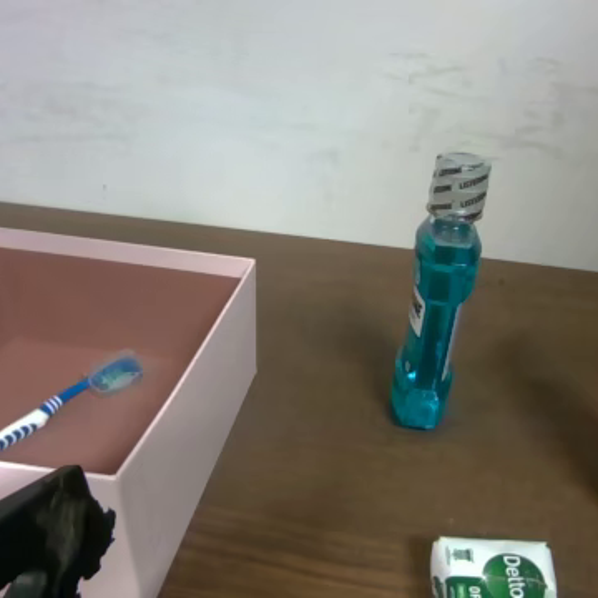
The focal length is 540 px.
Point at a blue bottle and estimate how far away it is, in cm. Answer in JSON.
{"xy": [446, 240], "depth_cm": 29.9}
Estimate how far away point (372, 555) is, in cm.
27.6
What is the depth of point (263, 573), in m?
0.262
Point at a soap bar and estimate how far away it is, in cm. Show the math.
Location: (479, 567)
Edges: (431, 567), (552, 567)
Size in pixels = 552 - 431 = 121 px
Actual size ≈ 5.4 cm
Distance from the camera = focal length × actual size / size in pixels = 540 × 5.4 / 121 = 24.1 cm
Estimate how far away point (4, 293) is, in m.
0.388
